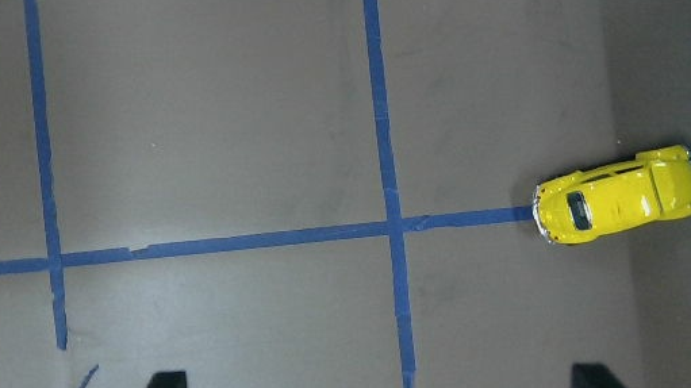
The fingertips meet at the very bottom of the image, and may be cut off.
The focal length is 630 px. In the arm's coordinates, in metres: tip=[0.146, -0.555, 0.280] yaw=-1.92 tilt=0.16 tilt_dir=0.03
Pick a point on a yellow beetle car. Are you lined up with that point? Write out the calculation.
Yellow beetle car: pixel (579, 207)
Where the gripper would land: (371, 256)
Gap right in the image ~ 0.134 m
Gap up in the image ~ 0.034 m
Image right, in the arm's axes = (cos(yaw), sin(yaw)) = (cos(-1.92), sin(-1.92)) = (-0.342, -0.940)
Image up, in the arm's axes = (-sin(yaw), cos(yaw)) = (0.940, -0.342)
Move = gap right * image right + gap up * image up = 0.134 * (-0.342, -0.940) + 0.034 * (0.940, -0.342) = (-0.014, -0.138) m
New position = tip + move = (0.146, -0.555) + (-0.014, -0.138) = (0.132, -0.693) m
Distance to move = sqrt((-0.014)**2 + (-0.138)**2) = 0.139 m
Lined up (within 0.02 m)? 0.139 >= 0.02, so no
